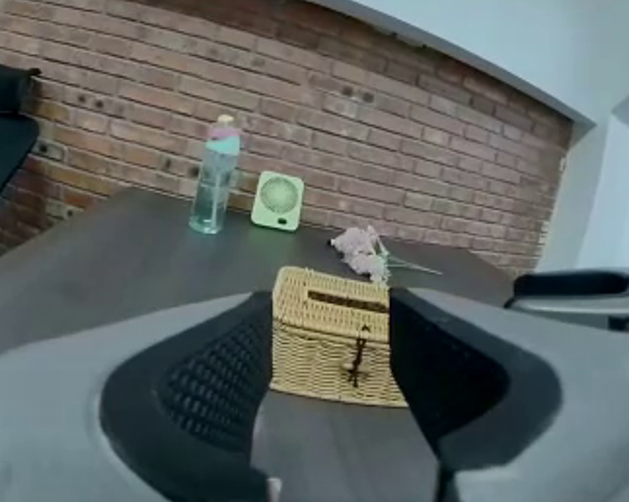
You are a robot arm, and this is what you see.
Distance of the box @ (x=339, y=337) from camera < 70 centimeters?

yes

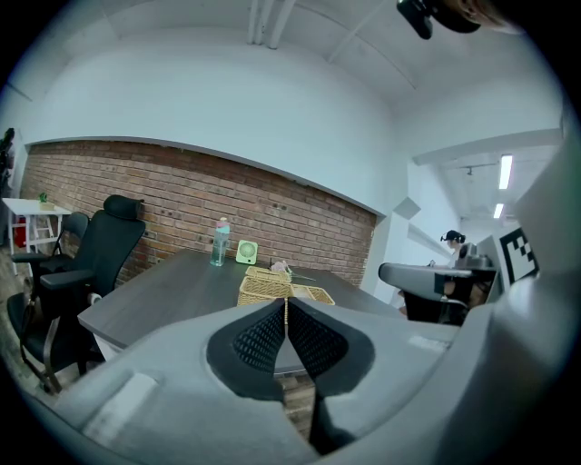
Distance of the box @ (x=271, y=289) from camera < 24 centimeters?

no

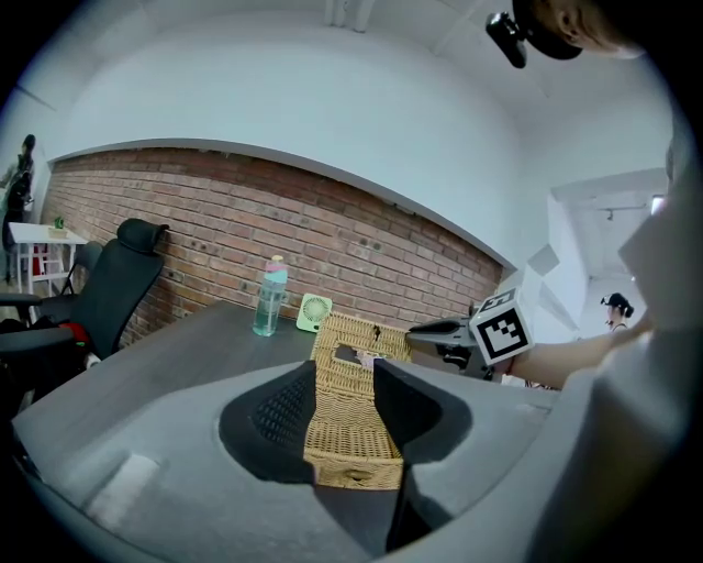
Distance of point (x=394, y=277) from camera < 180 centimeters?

yes

